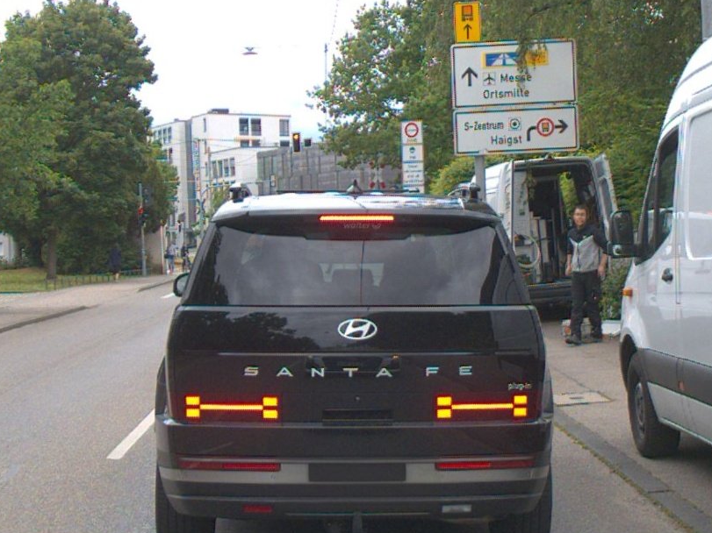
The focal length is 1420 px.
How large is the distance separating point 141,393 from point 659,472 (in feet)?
21.6

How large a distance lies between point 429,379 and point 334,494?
0.61 m

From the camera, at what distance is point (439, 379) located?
6029 millimetres

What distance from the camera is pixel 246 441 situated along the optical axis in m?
5.96

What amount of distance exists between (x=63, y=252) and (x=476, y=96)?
5187 centimetres

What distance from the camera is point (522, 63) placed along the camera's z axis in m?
22.8

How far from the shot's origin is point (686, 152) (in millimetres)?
8370

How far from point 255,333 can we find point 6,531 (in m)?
2.24

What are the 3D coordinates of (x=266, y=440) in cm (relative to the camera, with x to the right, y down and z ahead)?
(-38, 70, 599)

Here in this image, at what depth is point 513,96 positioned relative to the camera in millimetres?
22866

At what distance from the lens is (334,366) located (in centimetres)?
593

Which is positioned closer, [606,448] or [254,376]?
[254,376]

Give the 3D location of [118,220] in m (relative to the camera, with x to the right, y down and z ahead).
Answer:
(-11.91, -2.21, 71.30)

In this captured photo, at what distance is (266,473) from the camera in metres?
5.99

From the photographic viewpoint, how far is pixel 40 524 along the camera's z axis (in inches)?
300

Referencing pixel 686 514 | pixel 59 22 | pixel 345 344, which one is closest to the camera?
pixel 345 344

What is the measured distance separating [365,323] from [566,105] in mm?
17445

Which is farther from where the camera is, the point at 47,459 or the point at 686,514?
the point at 47,459

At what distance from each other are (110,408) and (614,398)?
15.2 ft

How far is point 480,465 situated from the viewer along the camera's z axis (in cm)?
604

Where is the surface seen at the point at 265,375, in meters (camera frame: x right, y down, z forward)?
(-0.38, 0.44, 6.01)

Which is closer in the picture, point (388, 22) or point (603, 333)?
point (603, 333)

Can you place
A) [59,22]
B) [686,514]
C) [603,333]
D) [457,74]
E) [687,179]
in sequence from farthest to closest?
[59,22] → [457,74] → [603,333] → [687,179] → [686,514]
